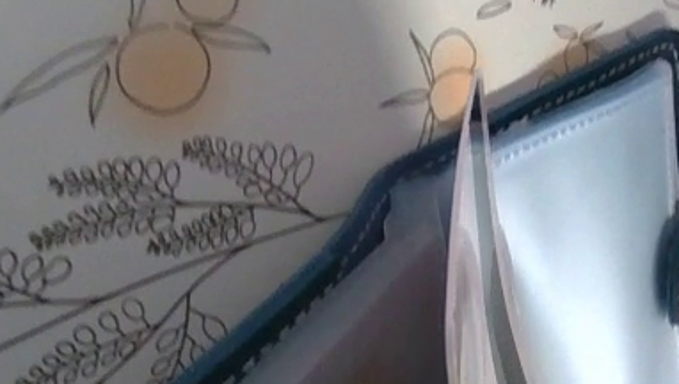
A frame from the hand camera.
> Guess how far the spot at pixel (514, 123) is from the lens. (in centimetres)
12.7
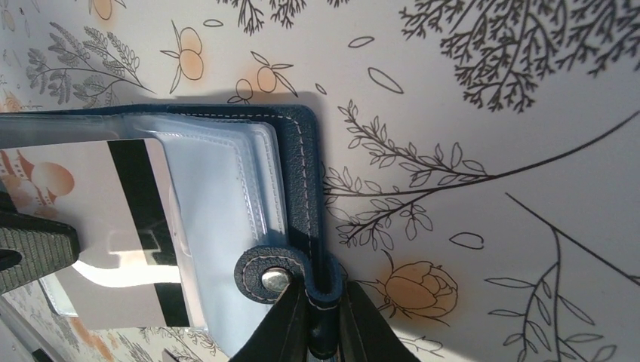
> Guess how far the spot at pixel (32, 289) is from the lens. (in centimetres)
35.4
